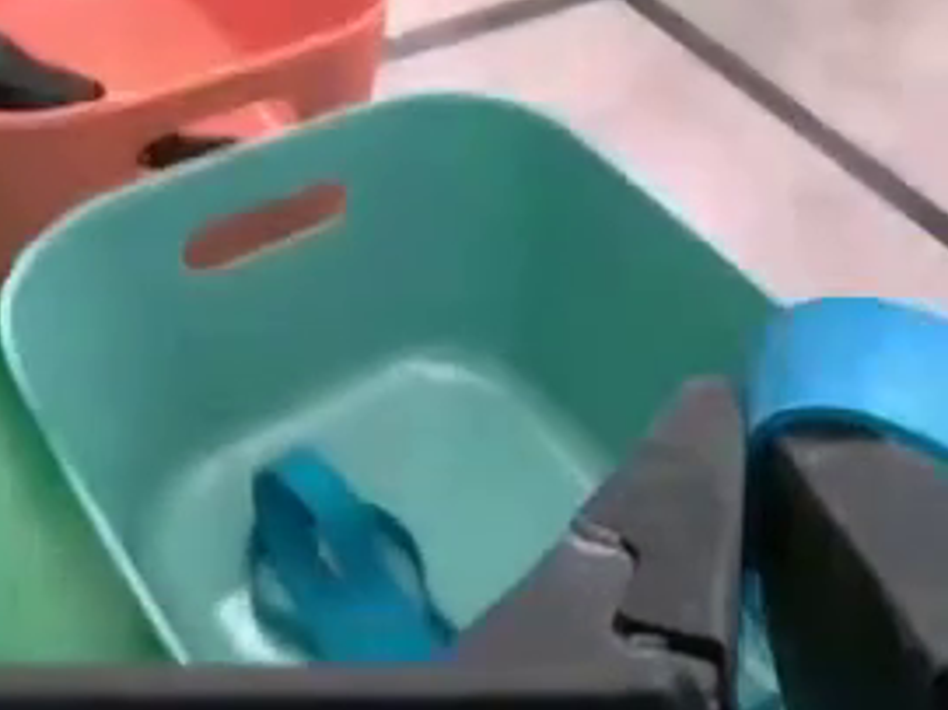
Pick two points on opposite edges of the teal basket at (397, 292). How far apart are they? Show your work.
Physical span ≈ 20.2 cm
Edge pixels: (92, 519), (649, 197)
Span in pixels = √((649 − 92)² + (519 − 197)²) = 643 px
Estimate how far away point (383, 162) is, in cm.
39.1
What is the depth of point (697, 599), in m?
0.07
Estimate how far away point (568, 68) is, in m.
2.18
